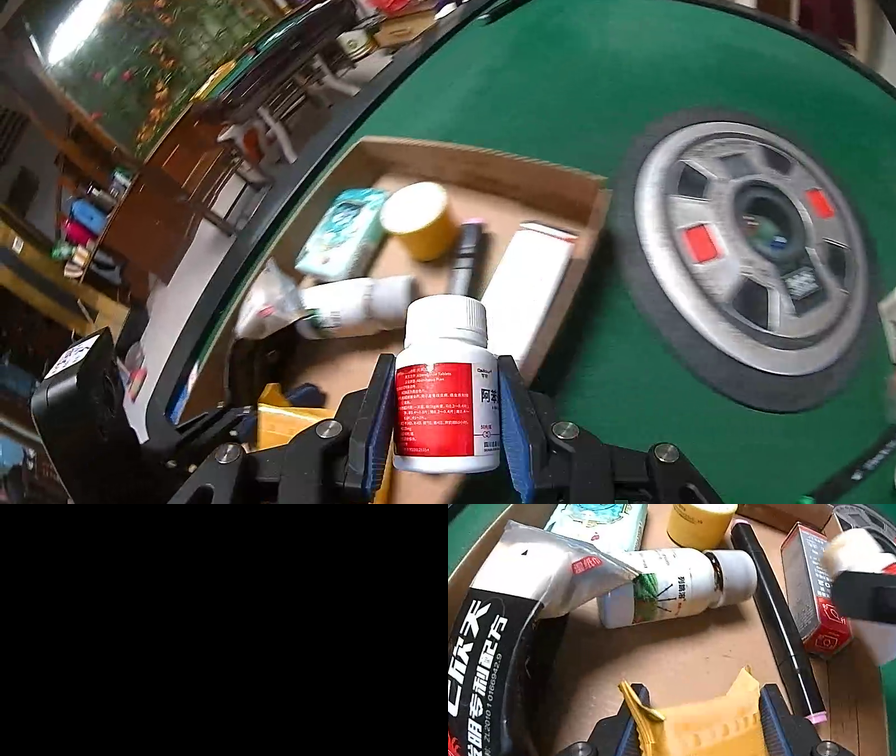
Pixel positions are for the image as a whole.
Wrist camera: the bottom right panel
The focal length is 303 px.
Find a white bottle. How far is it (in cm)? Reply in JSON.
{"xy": [676, 586], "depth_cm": 13.2}
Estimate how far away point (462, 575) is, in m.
0.104
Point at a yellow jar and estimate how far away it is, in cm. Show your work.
Location: (700, 511)
Endpoints: (671, 508), (730, 522)
Span in the image = √((730 - 671)² + (522 - 508)²) = 61 px
True span ≈ 3.7 cm
Depth = focal length · true span / span in the image = 303 · 3.7 / 61 = 18.4 cm
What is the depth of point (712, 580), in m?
0.143
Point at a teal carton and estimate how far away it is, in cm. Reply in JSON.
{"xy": [599, 511], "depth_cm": 16.2}
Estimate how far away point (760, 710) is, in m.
0.112
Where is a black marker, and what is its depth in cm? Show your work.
Location: (777, 622)
Endpoints: (763, 627), (792, 617)
Span in the image = √((792 - 763)² + (627 - 617)²) = 31 px
True span ≈ 1.7 cm
Depth = focal length · true span / span in the image = 303 · 1.7 / 31 = 16.6 cm
